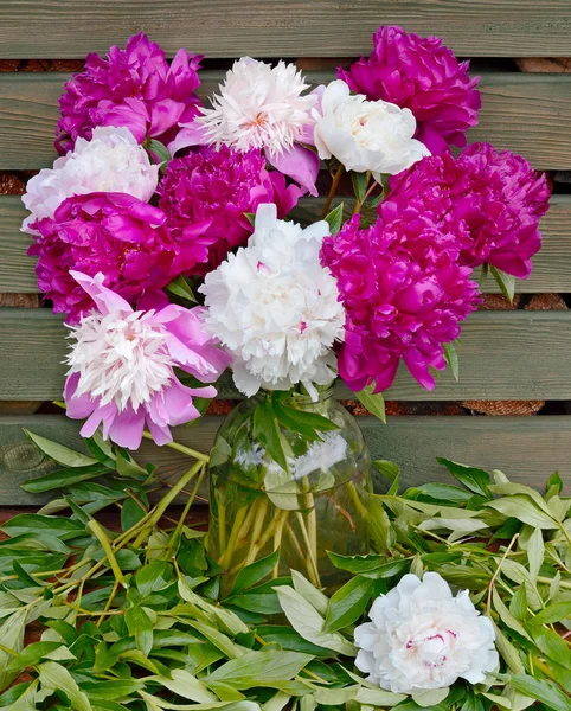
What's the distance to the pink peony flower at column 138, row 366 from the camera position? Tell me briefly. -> The depth is 1.17 m.
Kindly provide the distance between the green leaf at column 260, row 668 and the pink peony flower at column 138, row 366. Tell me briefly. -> Looks like 0.33 m.
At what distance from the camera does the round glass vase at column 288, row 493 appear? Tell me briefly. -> Around 1.38 m.
